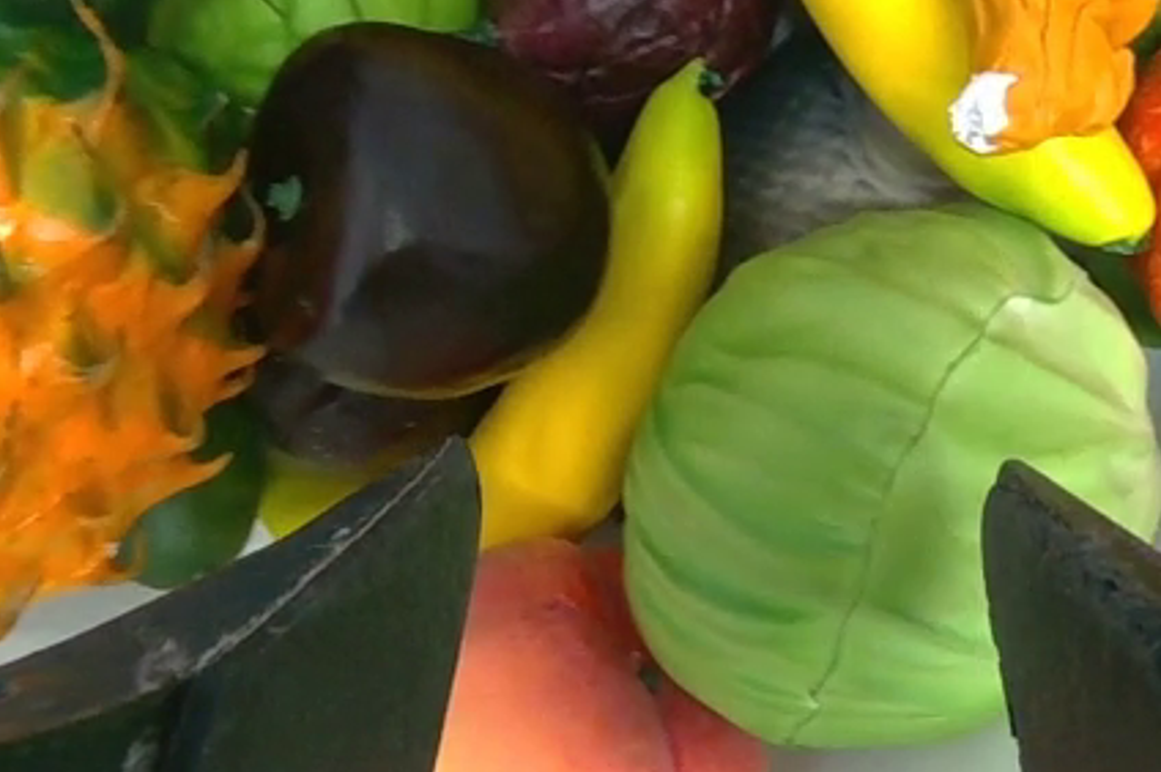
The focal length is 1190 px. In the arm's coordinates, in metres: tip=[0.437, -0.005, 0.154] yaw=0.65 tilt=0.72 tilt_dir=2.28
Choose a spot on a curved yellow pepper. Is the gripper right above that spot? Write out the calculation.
Curved yellow pepper: pixel (554, 428)
Spot straight below the gripper: (739, 427)
Error right in the picture ≈ -0.039 m
Error up in the picture ≈ -0.013 m
Picture right, in the arm's axes = (cos(yaw), sin(yaw)) = (cos(0.65), sin(0.65)) = (0.796, 0.605)
Picture up, in the arm's axes = (-sin(yaw), cos(yaw)) = (-0.605, 0.796)
Move = error right * picture right + error up * picture up = -0.039 * (0.796, 0.605) + (-0.013) * (-0.605, 0.796) = (-0.023, -0.034) m
New position = tip + move = (0.437, -0.005) + (-0.023, -0.034) = (0.414, -0.039) m
Length of the move = sqrt((-0.023)^2 + (-0.034)^2) = 0.041 m
Lined up (within 0.02 m)? 0.041 >= 0.02, so no
